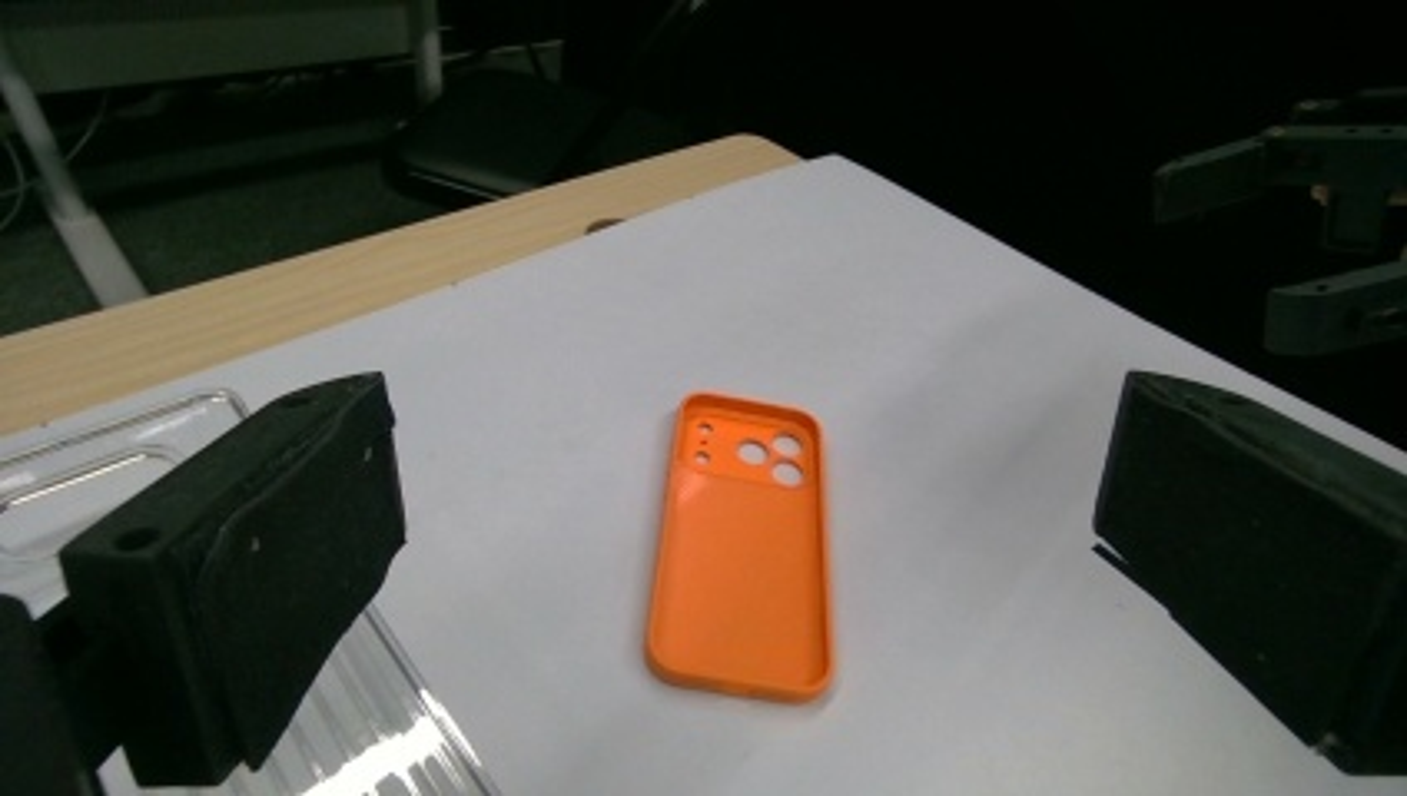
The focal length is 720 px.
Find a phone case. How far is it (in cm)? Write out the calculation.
Pixel: (741, 545)
Endpoints: (658, 535), (829, 558)
Apparent span = √((829 - 658)² + (558 - 535)²) = 173 px
Physical span ≈ 7.9 cm
Distance from the camera = focal length × physical span / apparent span = 720 × 7.9 / 173 = 32.9 cm
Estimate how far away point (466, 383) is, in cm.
37.2
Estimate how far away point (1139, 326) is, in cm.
53.5
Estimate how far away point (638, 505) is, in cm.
33.4
